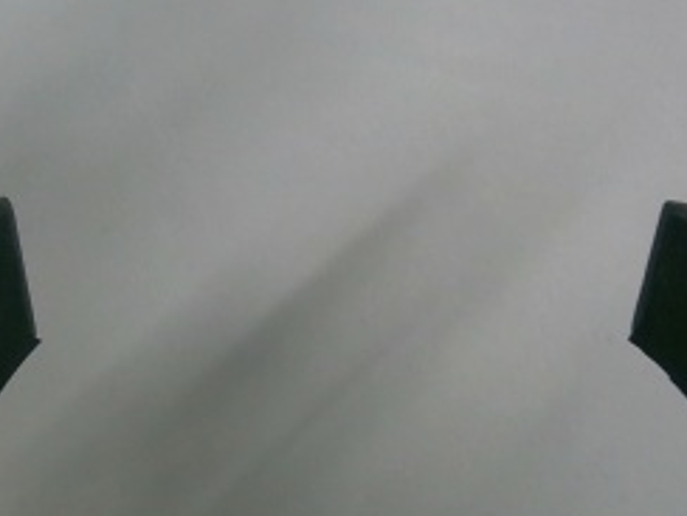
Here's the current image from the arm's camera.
What's the depth to the surface at (395,511)?
5.6 in
Along the viewing direction, how far away is the surface at (423,322)?
5.8 in
For the log: distance between the surface at (454,314) and the surface at (235,291)?
2.1 in
Find the real distance, not the image one, between the surface at (423,322) and the surface at (527,353).
1.1 in
Has the surface at (454,314) got more than 3.1 in of space between it and the camera?
yes
What's the camera depth reading for the surface at (305,511)?
5.5 in
